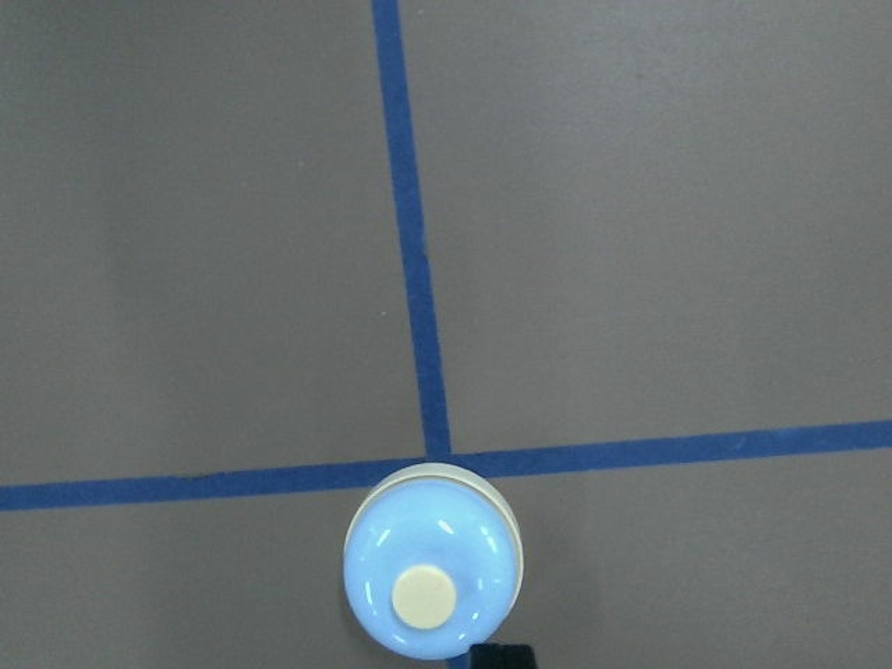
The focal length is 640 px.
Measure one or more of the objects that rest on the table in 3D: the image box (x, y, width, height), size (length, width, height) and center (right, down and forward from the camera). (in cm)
- light blue round button: [344, 478, 176, 181]; [5.5, 5.1, 4.2]; [-0.4, 7.5, 21.9] cm

